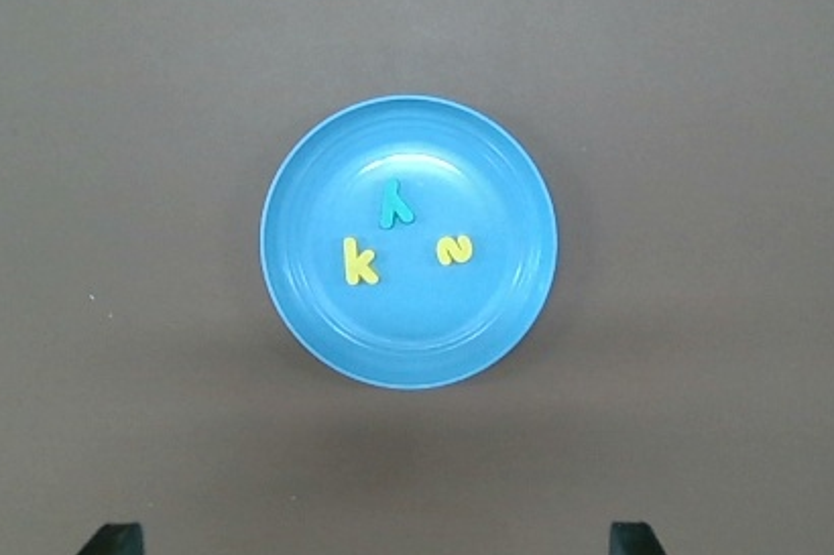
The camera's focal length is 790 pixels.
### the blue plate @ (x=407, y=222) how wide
Best guess: 19.7 centimeters.

